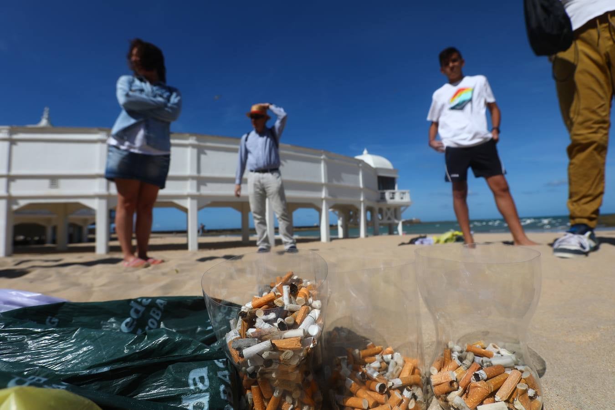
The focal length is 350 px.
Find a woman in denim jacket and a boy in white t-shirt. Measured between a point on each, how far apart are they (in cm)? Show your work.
Woman in denim jacket: pixel (141, 146), depth ~ 279.3 cm
Boy in white t-shirt: pixel (470, 141), depth ~ 281.7 cm
Gap in the image plane ~ 264.8 cm
Depth gap = 281.7 - 279.3 = 2.4 cm
Total distance = sqrt(gap in the image plane**2 + depth gap**2) = sqrt(264.8**2 + 2.4**2) = 264.8 cm
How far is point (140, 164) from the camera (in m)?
2.82
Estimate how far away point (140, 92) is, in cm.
276.8
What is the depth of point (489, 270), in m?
1.12
